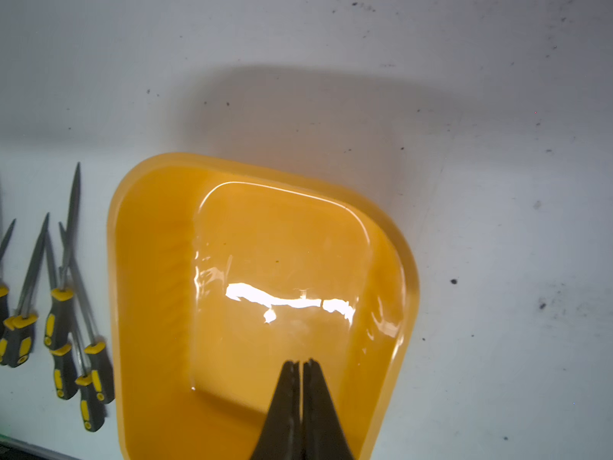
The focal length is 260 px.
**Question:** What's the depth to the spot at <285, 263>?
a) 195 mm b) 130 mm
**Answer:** a

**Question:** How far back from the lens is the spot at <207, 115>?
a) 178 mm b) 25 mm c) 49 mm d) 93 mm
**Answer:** a

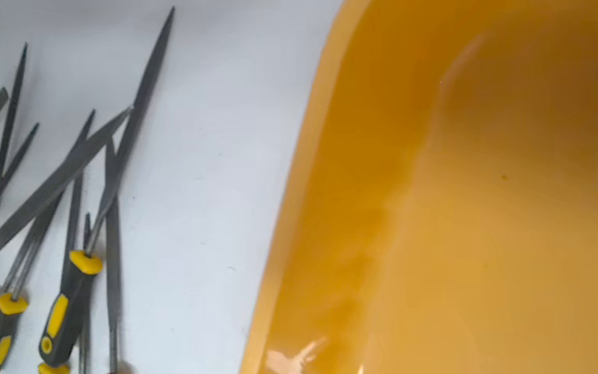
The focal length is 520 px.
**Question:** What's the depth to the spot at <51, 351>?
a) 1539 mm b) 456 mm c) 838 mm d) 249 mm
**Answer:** d

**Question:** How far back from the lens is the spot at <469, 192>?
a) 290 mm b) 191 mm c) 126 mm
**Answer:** b

